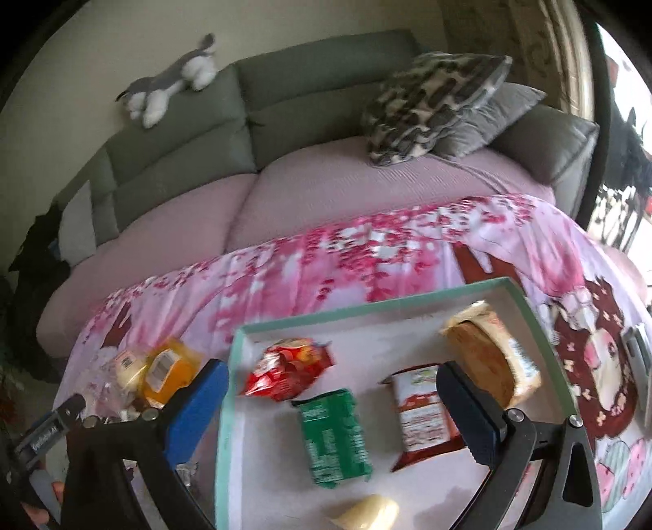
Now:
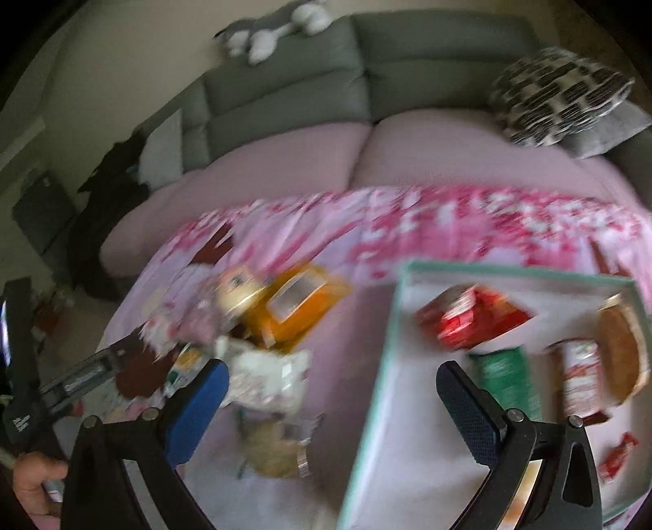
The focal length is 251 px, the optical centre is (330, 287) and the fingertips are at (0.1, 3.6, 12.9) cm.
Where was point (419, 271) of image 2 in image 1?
[252, 333]
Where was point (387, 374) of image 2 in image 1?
[227, 428]
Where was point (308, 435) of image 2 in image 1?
[188, 479]
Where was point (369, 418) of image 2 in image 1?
[215, 462]
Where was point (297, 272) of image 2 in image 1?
[162, 349]
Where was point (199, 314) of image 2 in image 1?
[108, 392]
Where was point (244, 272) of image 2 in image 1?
[130, 354]
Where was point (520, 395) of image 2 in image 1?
[341, 435]
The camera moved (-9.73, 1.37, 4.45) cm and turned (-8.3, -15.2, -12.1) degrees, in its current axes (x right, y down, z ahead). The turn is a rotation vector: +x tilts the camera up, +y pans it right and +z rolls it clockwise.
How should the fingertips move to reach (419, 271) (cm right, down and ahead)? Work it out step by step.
Same point in image 1: (252, 333)
Lens distortion: small
Corrected for the turn = (252, 333) rotated by (8.3, 15.2, 12.1) degrees = (317, 285)
Disparity in x = 317 - 419 = -102 px
Pixels from centre = 317 - 330 = -13 px
Depth = (focal length * move right - pixels from centre * move ahead) / disparity = (251 * (-9.73) - (-13) * 4.45) / (-102) = (-2442.23 - (-57.85)) / (-102) = -2384.38 / (-102) = 23.4 cm
Right of the camera ~ 8.6 cm
Down from the camera ~ -1.6 cm
Offset = (right, down, depth) - fingertips = (8.6, -1.6, 23.4) - (0.1, 3.6, 12.9) = (8.5, -5.2, 10.5) cm
Between the fingers? no
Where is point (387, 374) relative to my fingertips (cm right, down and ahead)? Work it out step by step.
Same point in image 1: (227, 428)
Lens distortion: too large to triangulate
Estimated depth ~ 17.5 cm
Right of the camera ~ 4.2 cm
Down from the camera ~ 6.4 cm
Offset = (right, down, depth) - fingertips = (4.2, 6.4, 17.5) - (0.1, 3.6, 12.9) = (4.1, 2.8, 4.6) cm
Between the fingers? no
